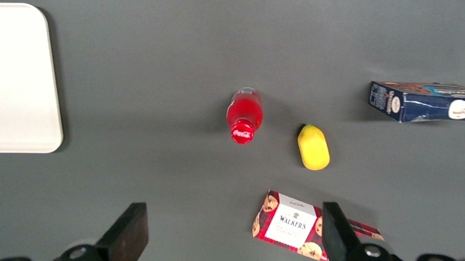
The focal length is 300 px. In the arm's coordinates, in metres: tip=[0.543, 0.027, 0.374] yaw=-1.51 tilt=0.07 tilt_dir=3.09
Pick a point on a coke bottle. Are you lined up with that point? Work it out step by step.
Coke bottle: pixel (244, 113)
Spot straight below the gripper: (245, 108)
Offset right in the picture ≈ -0.002 m
Offset up in the picture ≈ -0.004 m
Picture right, in the arm's axes = (cos(yaw), sin(yaw)) = (cos(-1.51), sin(-1.51)) = (0.061, -0.998)
Picture up, in the arm's axes = (-sin(yaw), cos(yaw)) = (0.998, 0.061)
Move = offset right * picture right + offset up * picture up = -0.002 * (0.061, -0.998) + (-0.004) * (0.998, 0.061) = (-0.004, 0.002) m
New position = tip + move = (0.543, 0.027) + (-0.004, 0.002) = (0.539, 0.029) m
Length of the move = sqrt((-0.004)^2 + 0.002^2) = 0.004 m
Lined up (within 0.02 m)? 0.004 < 0.02, so yes
